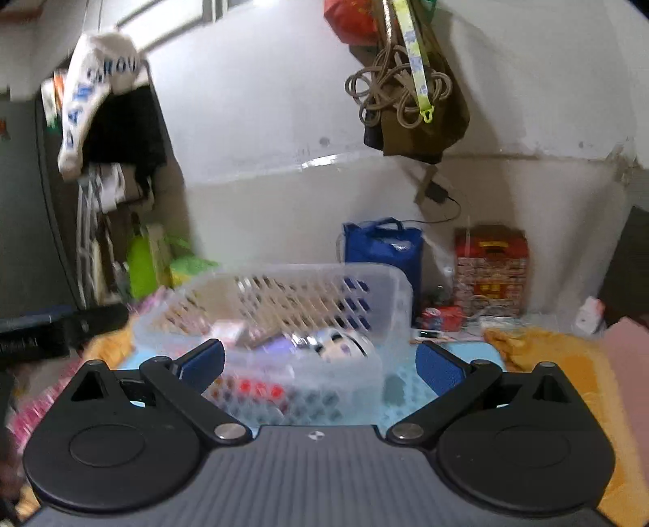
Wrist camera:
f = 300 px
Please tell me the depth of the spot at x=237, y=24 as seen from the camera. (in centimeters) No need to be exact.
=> Roughly 80 cm.
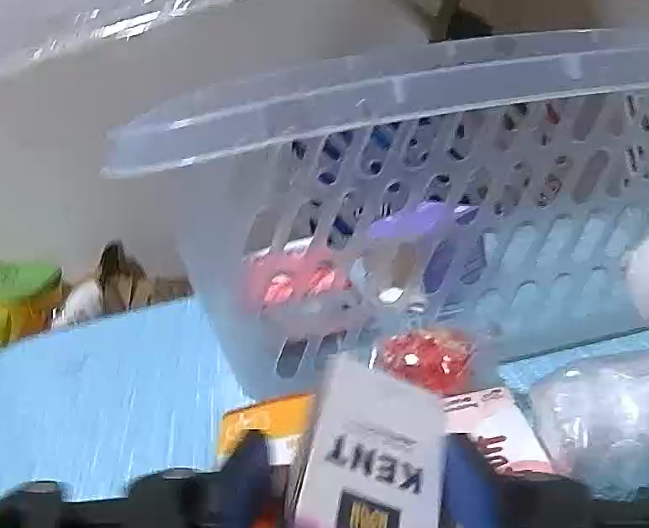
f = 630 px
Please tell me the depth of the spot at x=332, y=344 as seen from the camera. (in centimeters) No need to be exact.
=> Roughly 25 cm.
